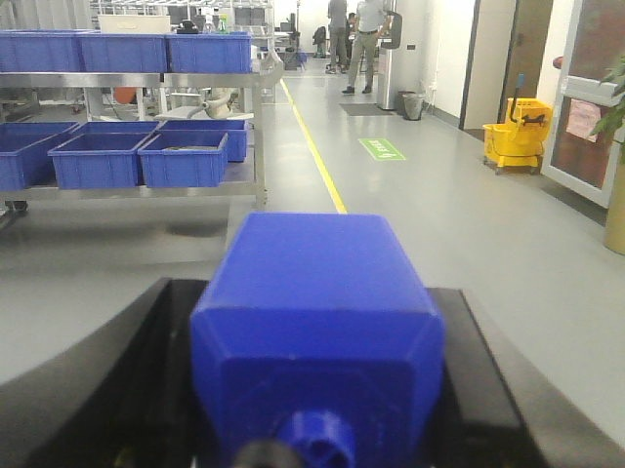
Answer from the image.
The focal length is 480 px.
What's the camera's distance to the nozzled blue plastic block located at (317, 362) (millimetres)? Close to 72 mm.
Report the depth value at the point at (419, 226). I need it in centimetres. Roughly 268.7 cm from the viewpoint.
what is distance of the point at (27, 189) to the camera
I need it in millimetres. Maybe 2043 mm.
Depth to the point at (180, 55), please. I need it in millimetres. The depth is 2006 mm.
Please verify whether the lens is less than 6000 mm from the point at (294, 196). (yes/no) Yes
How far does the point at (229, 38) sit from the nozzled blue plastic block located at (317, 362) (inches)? Around 80.2 in.
